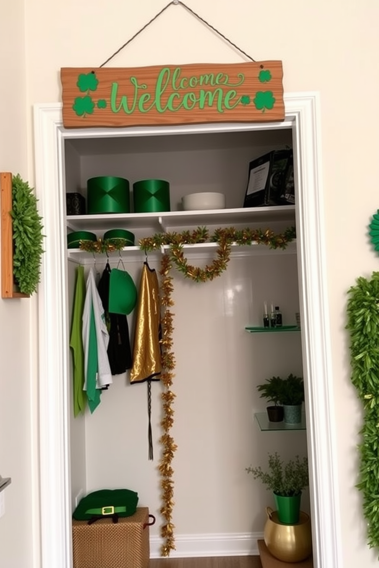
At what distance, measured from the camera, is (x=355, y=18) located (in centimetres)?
174

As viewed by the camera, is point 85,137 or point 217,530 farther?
point 217,530

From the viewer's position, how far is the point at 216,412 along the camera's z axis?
2.94m

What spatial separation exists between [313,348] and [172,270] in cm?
141

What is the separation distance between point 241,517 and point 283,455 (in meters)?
0.47

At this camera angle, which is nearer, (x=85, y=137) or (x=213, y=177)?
(x=85, y=137)

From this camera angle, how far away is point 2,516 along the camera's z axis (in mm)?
1439

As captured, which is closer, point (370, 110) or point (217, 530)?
point (370, 110)

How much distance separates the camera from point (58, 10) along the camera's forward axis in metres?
1.76

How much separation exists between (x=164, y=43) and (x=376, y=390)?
58.4 inches

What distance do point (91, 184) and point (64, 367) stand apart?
1.30m

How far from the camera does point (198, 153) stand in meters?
3.04

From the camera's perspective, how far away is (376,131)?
1.73 meters

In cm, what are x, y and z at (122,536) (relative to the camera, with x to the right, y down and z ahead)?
(-36, 137, 254)

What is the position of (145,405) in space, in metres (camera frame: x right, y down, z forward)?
(-0.28, 0.77, 2.96)

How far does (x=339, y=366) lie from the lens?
1.70m

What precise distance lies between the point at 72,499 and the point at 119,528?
0.33 meters

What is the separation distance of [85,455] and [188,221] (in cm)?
160

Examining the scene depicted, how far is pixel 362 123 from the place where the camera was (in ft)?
5.67

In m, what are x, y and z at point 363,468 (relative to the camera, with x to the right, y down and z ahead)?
(0.61, 0.65, 1.64)

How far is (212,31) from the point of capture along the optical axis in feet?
5.72
